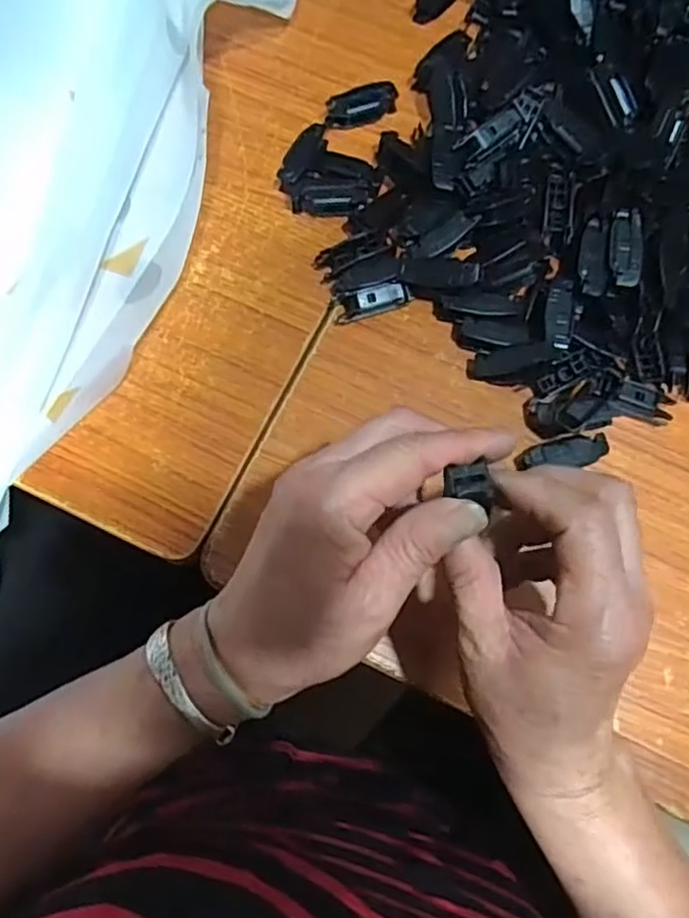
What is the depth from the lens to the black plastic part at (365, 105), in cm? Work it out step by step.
Opposite edges: (325, 115), (397, 97)
True span parallel to the image plane: about 5.0 cm
Span in pixels = sqrt((397 - 325)^2 + (115 - 97)^2) = 74 px
Focal length: about 660 px
Depth = focal length * true span / span in pixels = 660 * 5.0 / 74 = 44.6 cm
